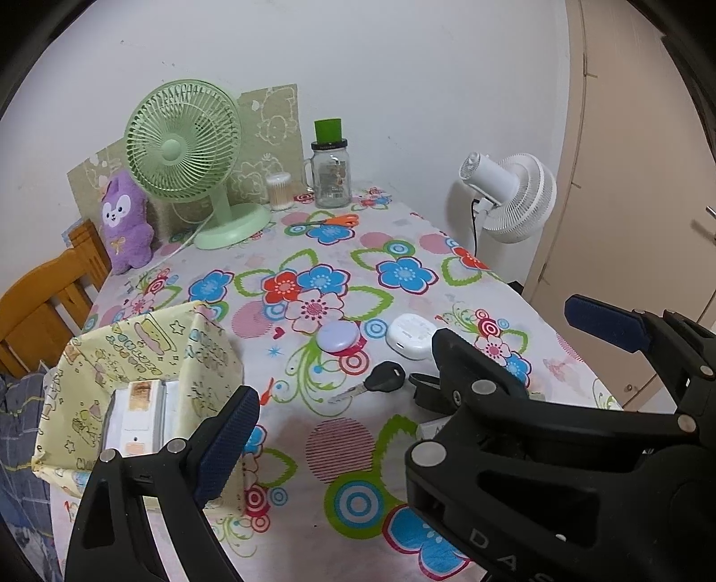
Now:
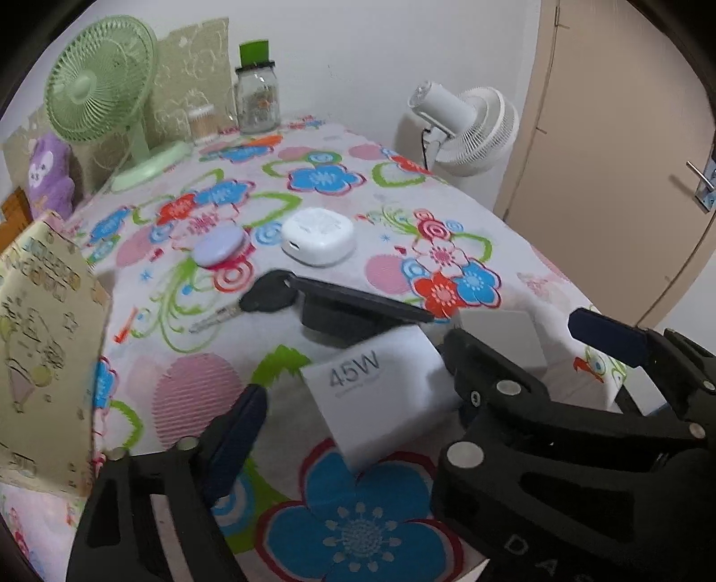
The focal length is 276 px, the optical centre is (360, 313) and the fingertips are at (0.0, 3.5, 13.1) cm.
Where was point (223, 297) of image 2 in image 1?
[349, 378]
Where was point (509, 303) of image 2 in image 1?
[535, 384]
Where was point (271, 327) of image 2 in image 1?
[389, 401]
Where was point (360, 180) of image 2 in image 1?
[434, 278]
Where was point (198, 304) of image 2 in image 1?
[331, 382]
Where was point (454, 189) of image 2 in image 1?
[502, 284]
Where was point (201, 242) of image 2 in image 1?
[319, 329]
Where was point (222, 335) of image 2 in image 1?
[354, 406]
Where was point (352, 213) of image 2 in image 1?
[432, 314]
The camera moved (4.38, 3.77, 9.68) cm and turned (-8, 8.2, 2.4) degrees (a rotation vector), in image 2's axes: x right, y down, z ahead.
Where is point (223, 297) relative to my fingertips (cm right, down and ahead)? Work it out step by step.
In image 1: (349, 378)
Lens distortion: too large to triangulate
Depth ≈ 16.2 cm
Right of the camera ≈ -8.9 cm
Down from the camera ≈ -1.0 cm
From the fingertips = (right, down, depth) - fingertips = (-8.9, -1.0, 16.2) - (0.0, 3.5, 13.1) = (-8.9, -4.5, 3.1) cm
If I closed now, would that point be between the fingertips? no
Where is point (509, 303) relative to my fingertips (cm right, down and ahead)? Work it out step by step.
In image 1: (535, 384)
Lens distortion: too large to triangulate
Depth ≈ 16.8 cm
Right of the camera ≈ 10.1 cm
Down from the camera ≈ -0.6 cm
From the fingertips = (right, down, depth) - fingertips = (10.1, -0.6, 16.8) - (0.0, 3.5, 13.1) = (10.1, -4.1, 3.7) cm
If I closed now, would that point be between the fingertips? no
